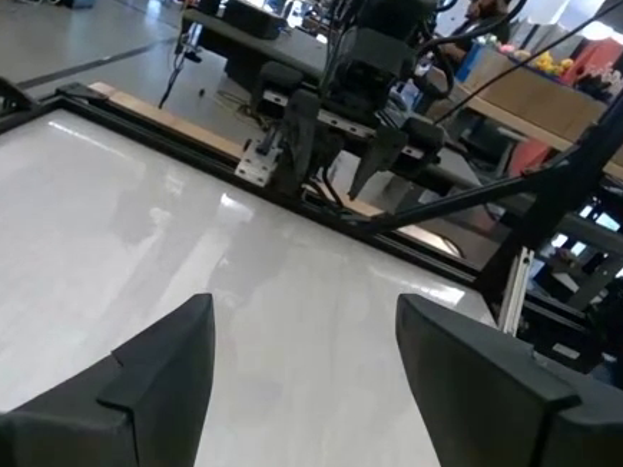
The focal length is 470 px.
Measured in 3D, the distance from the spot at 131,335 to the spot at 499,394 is 37.2cm.
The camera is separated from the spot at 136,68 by 336.0cm.
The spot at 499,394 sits 7.2cm from the camera.
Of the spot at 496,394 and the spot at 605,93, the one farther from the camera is the spot at 605,93.
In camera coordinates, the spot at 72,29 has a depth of 353.4cm.
